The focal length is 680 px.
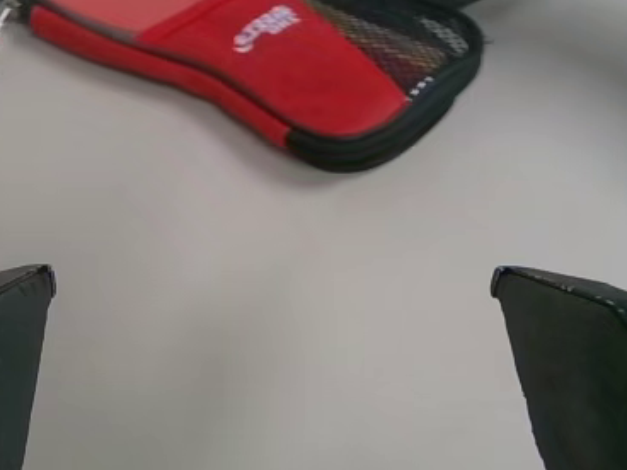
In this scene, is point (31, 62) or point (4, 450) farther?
point (31, 62)

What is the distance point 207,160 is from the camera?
276mm

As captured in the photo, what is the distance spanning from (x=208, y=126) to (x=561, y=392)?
222 millimetres

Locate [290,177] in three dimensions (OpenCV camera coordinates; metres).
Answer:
(-0.010, -0.023, 0.279)

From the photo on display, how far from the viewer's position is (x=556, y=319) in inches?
3.63

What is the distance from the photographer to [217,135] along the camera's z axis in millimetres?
286

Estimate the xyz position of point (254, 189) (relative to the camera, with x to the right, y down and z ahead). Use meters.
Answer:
(-0.024, -0.018, 0.271)

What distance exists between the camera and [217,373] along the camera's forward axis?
0.218m

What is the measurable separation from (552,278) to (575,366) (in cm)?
1.4

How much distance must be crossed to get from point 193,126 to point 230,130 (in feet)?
0.053

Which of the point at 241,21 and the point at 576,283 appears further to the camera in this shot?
the point at 241,21

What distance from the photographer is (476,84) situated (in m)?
0.329

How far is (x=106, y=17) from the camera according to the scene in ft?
0.994

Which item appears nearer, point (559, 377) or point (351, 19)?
point (559, 377)

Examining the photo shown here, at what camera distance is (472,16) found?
36.1 cm

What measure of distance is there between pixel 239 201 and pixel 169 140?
0.043 metres

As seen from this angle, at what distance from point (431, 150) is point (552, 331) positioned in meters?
0.213

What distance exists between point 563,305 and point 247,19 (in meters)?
0.255

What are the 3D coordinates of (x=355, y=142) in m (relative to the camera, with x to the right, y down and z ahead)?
(0.016, -0.038, 0.278)

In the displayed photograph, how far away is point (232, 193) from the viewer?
0.878 ft

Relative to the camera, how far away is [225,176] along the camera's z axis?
10.73 inches
